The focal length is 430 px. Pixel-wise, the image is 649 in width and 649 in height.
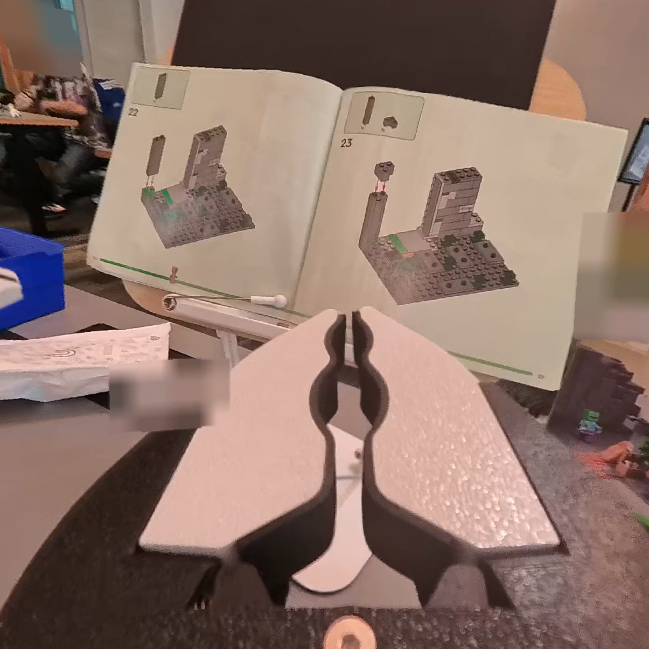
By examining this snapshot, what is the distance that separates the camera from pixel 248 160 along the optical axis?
0.336 meters

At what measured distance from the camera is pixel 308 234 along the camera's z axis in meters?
0.331

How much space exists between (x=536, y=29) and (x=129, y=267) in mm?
351

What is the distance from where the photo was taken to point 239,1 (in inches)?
14.12

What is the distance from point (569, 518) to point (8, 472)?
0.479 metres

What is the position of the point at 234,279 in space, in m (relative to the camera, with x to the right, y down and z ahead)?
(-0.068, -0.034, 0.341)

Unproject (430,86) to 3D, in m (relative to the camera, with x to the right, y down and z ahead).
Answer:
(0.076, -0.165, 0.307)

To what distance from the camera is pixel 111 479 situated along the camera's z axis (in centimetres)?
7.5

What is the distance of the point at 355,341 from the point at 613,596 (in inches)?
3.11

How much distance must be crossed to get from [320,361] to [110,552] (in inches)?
2.17

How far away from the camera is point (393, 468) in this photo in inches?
2.93

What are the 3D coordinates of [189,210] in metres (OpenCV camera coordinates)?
(-0.105, -0.089, 0.356)

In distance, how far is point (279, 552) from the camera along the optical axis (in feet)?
0.222

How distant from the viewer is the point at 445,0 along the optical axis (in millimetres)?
309

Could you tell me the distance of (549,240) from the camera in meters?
0.280

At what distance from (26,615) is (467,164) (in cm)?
30.7

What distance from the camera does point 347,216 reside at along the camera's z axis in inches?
12.35

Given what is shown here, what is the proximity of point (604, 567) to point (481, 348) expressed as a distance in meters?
0.239
